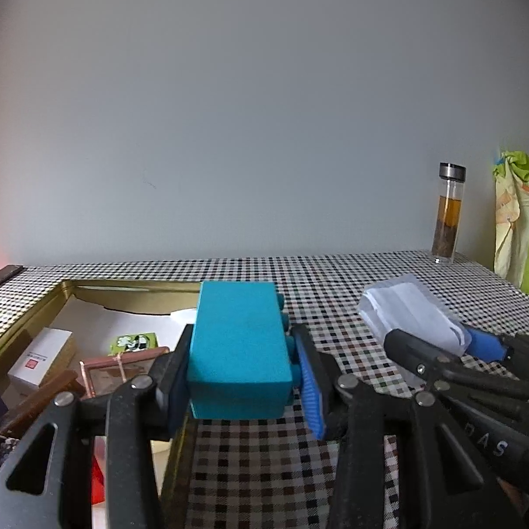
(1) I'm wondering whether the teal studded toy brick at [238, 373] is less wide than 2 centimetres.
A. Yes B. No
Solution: B.
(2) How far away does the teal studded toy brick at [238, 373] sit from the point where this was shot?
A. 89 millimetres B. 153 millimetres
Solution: A.
